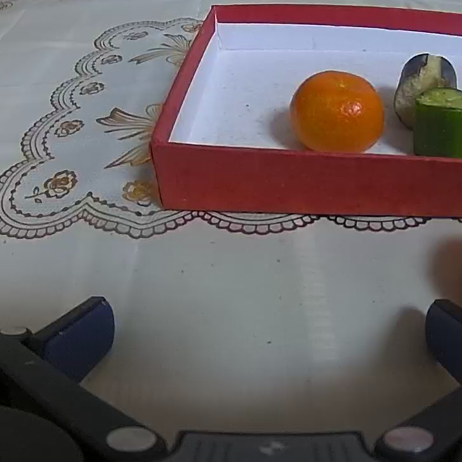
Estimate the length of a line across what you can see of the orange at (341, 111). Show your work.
Real size: about 4.5 cm
Endpoints: (290, 109), (383, 113)
Apparent size = sqrt((383 - 290)^2 + (113 - 109)^2) = 93 px
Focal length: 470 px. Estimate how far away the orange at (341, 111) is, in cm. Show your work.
Distance from the camera = focal length * real size / apparent size = 470 * 4.5 / 93 = 22.7 cm
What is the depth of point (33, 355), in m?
0.082
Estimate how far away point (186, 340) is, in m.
0.150
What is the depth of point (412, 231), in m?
0.192
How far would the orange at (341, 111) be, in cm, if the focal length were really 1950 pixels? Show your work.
Distance from the camera = focal length * real size / apparent size = 1950 * 4.5 / 93 = 94.4 cm
